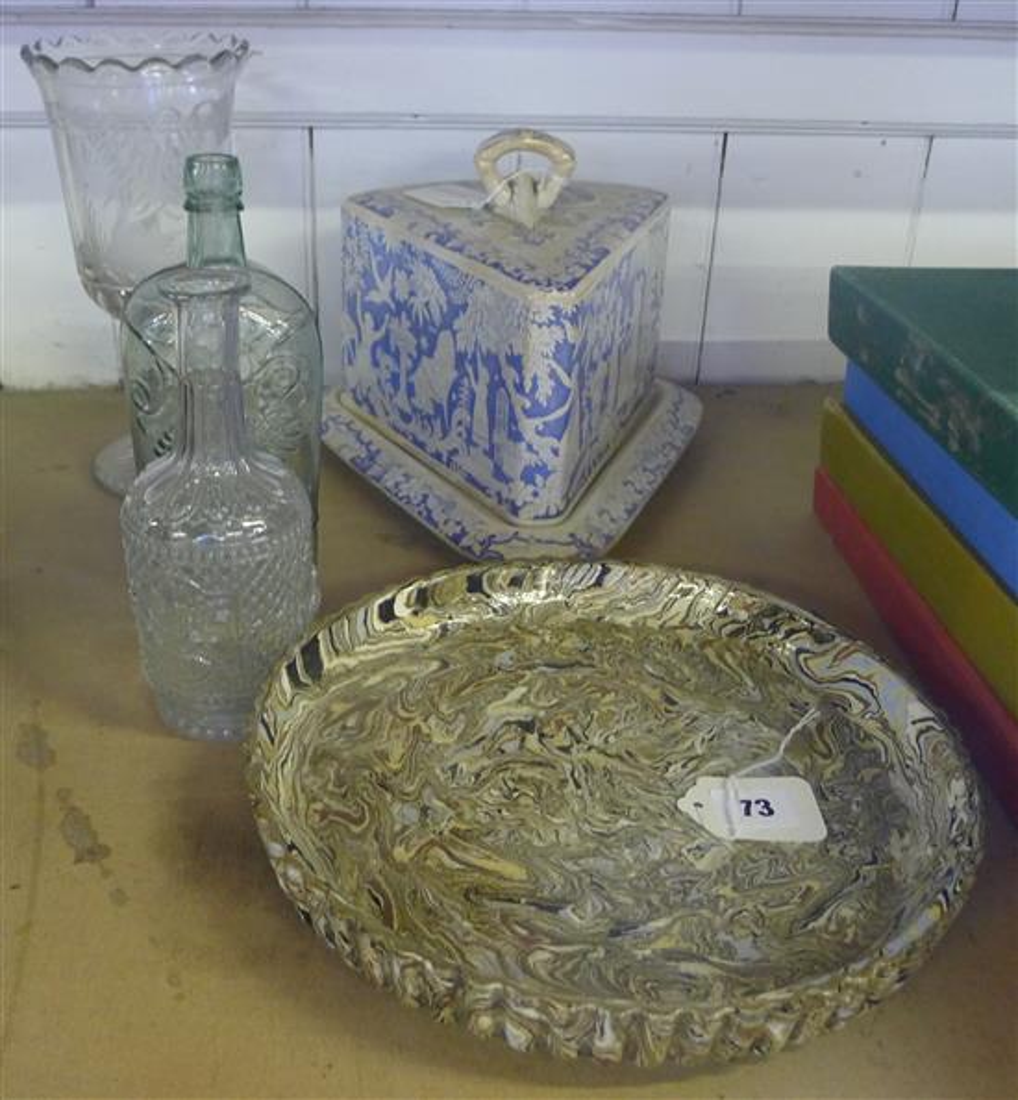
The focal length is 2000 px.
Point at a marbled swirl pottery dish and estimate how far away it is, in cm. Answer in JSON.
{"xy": [576, 823], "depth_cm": 84.4}
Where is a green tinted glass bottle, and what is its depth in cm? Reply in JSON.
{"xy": [261, 336], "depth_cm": 98.9}
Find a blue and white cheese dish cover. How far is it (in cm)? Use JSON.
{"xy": [504, 325], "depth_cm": 96.5}
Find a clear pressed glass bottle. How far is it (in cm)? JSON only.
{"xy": [213, 532], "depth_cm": 88.0}
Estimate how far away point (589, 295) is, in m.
0.971
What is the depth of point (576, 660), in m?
0.932
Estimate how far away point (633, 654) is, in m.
0.934
